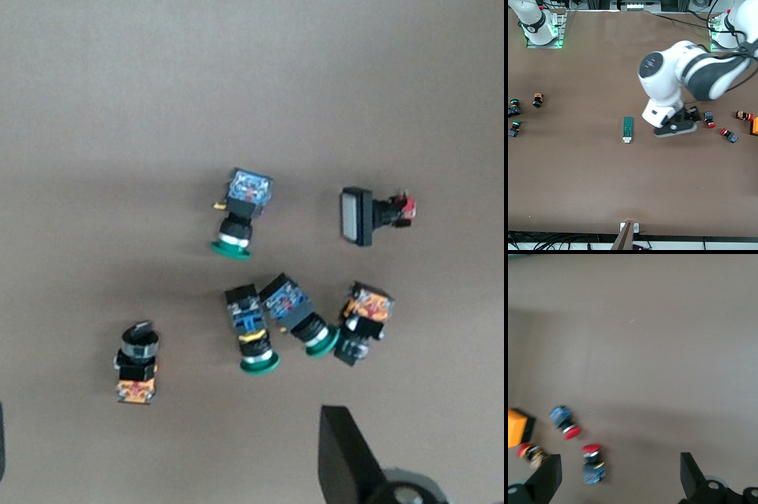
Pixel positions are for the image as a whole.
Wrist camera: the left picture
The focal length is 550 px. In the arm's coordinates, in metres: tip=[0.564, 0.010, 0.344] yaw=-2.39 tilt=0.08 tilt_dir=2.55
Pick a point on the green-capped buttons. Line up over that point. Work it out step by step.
Green-capped buttons: at (277, 304)
Where the gripper would land: (180, 211)
Offset right in the image ≈ 0.087 m
Offset up in the image ≈ -0.084 m
Image right, in the arm's axes = (cos(yaw), sin(yaw)) = (cos(-2.39), sin(-2.39)) = (-0.731, -0.683)
Image up, in the arm's axes = (-sin(yaw), cos(yaw)) = (0.683, -0.731)
Move = offset right × image right + offset up × image up = 0.087 × (-0.731, -0.683) + (-0.084) × (0.683, -0.731) = (-0.121, 0.002) m
Target = tip + move = (0.564, 0.010) + (-0.121, 0.002) = (0.443, 0.012) m
Distance to move = √((-0.121)² + 0.002²) = 0.121 m
Lined up to begin with (within 0.02 m)? 0.121 ≥ 0.02, so no
